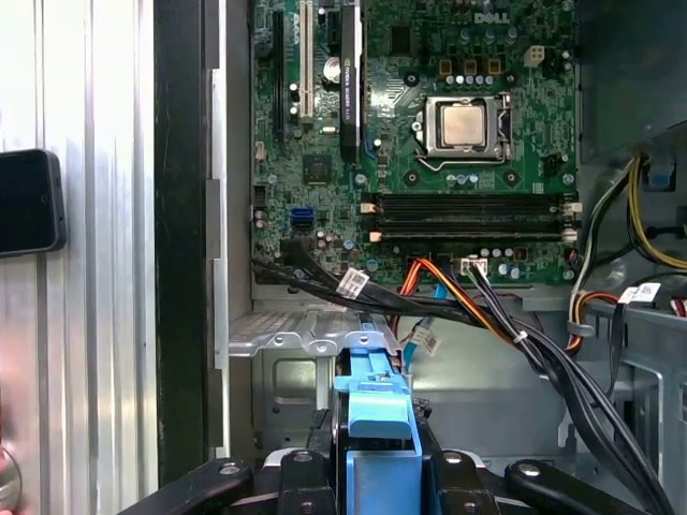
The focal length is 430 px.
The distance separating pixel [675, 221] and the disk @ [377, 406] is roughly 340mm.
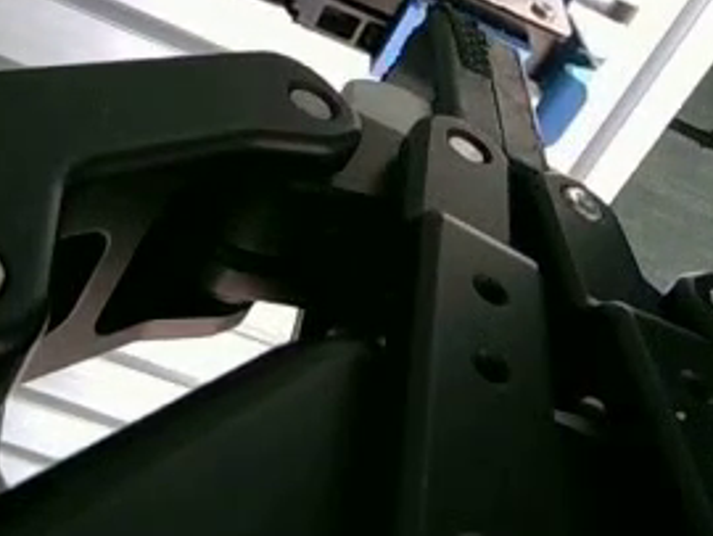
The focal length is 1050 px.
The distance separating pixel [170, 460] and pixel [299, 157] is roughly 42mm.
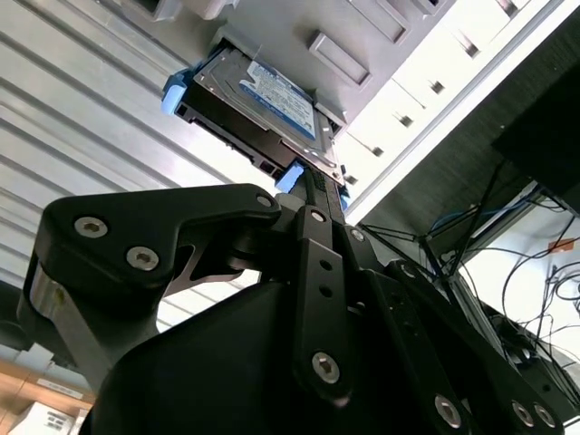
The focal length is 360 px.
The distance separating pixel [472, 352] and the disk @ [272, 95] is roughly 200mm.
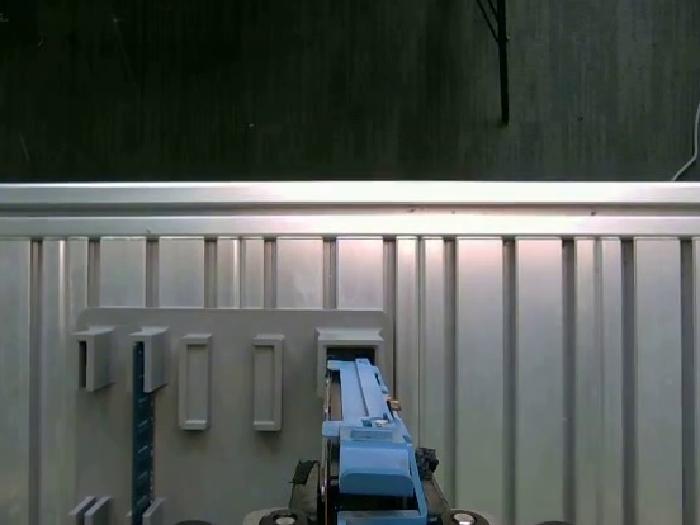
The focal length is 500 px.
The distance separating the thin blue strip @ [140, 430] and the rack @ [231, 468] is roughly 63mm.
